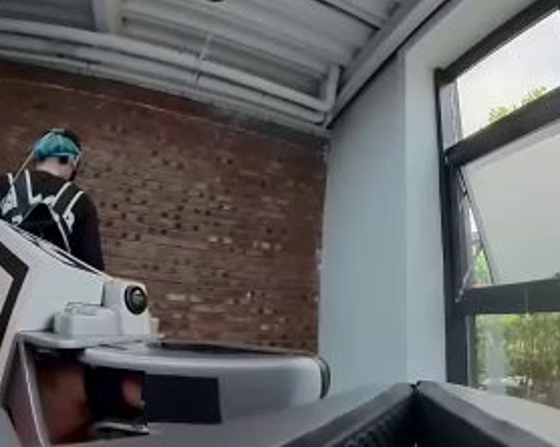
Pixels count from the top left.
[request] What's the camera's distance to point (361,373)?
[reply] ~1.552 m.
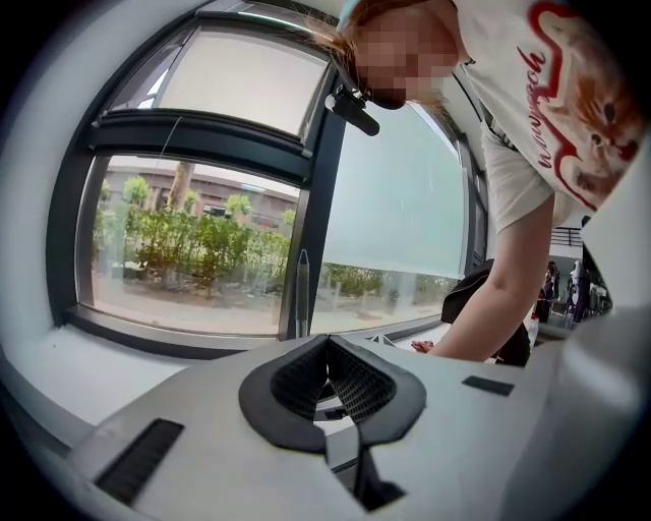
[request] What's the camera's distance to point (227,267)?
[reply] ~0.444 m.
